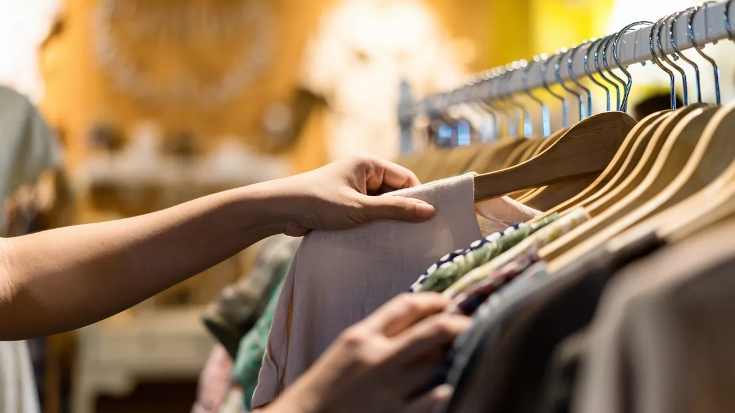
Q: how far away is the hanging clothes at (361, 277) from the hanger hook at (684, 57)
[millimetres]
A: 335 millimetres
Q: how far away is the wooden hanger at (642, 192) from point (435, 205)
[millimetres]
A: 178 millimetres
Q: how far away is the olive green garment at (480, 256) from point (487, 326)
[millimetres]
A: 113 millimetres
Q: how far away is point (713, 317) from point (316, 188)
[millimetres]
A: 370 millimetres
Q: Where along the depth axis is the hanging clothes at (361, 277), counting from the camera? [millimetres]
A: 853 millimetres, roughly.
Q: How much distance separates the camera from the hanger hook at (684, 57)? [millimetres]
A: Looks like 875 millimetres.
